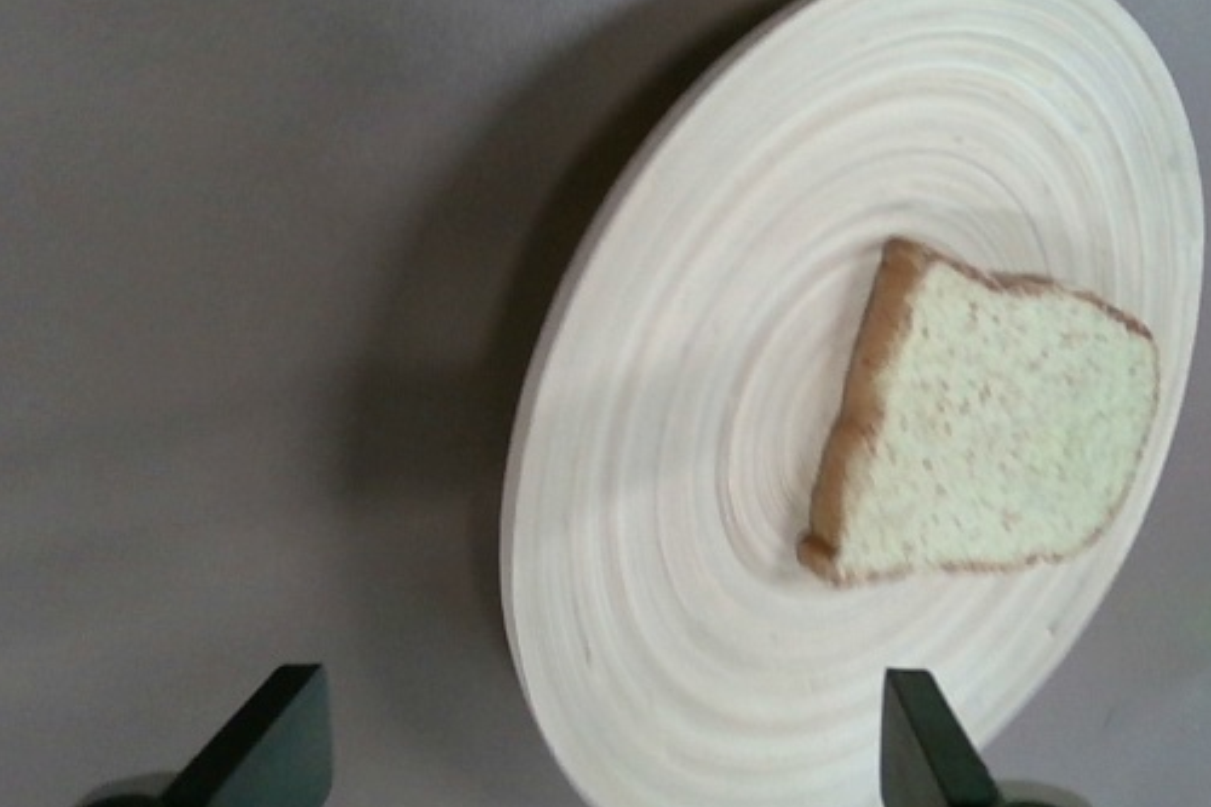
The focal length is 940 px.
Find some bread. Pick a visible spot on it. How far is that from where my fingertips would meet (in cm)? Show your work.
Where the fingertips would meet: pixel (605, 724), depth ≈ 16.4 cm
Bread: pixel (986, 442), depth ≈ 33.6 cm
Ahead = object depth - fingertip depth = 33.6 - 16.4 = 17.2 cm
Right of the fingertips ≈ 12.6 cm
Down from the fingertips ≈ -3.6 cm
Distance = √(ahead² + right² + down²) = √(17.2² + 12.6² + (-3.6)²) = 21.6 cm
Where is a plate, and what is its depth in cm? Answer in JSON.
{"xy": [965, 102], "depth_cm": 29.2}
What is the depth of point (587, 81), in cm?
24.9
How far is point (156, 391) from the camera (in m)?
0.210
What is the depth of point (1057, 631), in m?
0.396
